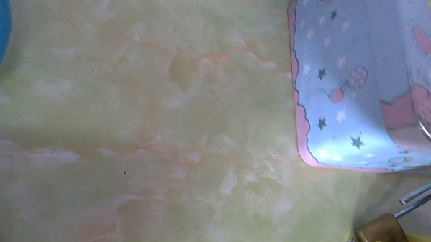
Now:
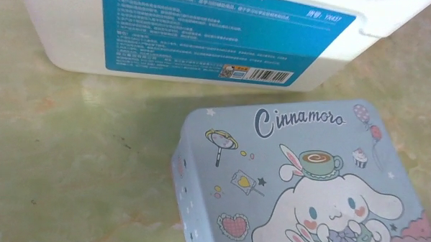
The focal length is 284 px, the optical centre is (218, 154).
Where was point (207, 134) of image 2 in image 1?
out of view
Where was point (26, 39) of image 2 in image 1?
out of view
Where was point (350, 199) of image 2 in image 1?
out of view
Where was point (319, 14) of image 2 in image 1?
out of view
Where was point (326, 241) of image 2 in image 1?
out of view
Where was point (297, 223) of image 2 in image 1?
out of view
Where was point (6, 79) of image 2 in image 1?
out of view
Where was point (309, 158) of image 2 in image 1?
out of view
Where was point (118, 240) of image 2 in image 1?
[232, 61]
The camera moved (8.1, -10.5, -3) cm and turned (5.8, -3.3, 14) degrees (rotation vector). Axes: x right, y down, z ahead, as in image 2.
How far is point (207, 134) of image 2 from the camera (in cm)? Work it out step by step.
Match in image 1: out of view, so can't triangulate
Depth ≈ 18.1 cm
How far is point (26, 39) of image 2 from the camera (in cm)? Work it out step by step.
Match in image 1: out of view, so can't triangulate
Depth ≈ 24.7 cm
